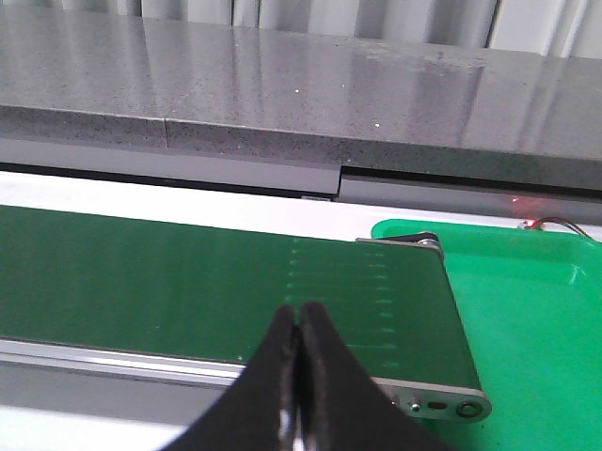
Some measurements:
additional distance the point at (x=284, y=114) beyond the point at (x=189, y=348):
312 millimeters.
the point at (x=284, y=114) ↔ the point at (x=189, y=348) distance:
386 millimeters.
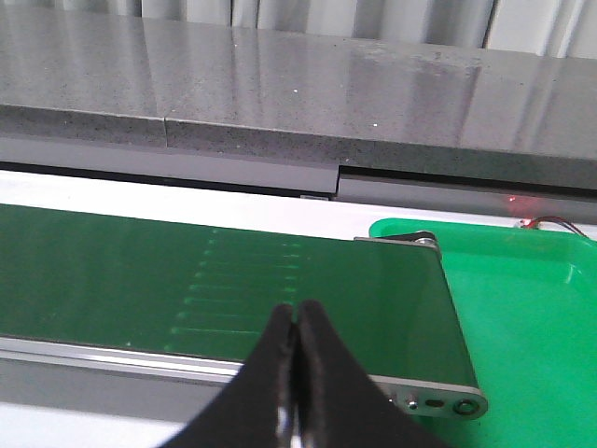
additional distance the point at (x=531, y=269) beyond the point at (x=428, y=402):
223 millimeters.
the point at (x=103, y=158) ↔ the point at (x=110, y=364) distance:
377 millimeters.
